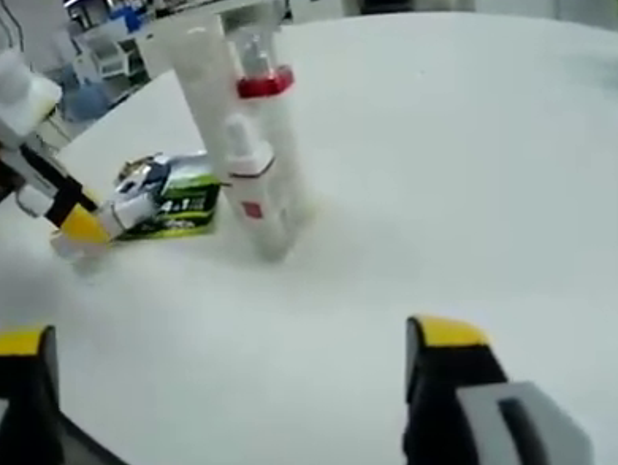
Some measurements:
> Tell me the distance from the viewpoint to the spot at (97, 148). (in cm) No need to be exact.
51 centimetres.
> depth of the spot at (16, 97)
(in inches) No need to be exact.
7 inches.
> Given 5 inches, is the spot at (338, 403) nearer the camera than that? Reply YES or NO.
NO.
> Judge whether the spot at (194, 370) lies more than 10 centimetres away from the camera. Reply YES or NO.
YES.
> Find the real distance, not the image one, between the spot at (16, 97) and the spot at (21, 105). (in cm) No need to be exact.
1 centimetre.
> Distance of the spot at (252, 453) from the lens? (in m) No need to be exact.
0.16 metres.
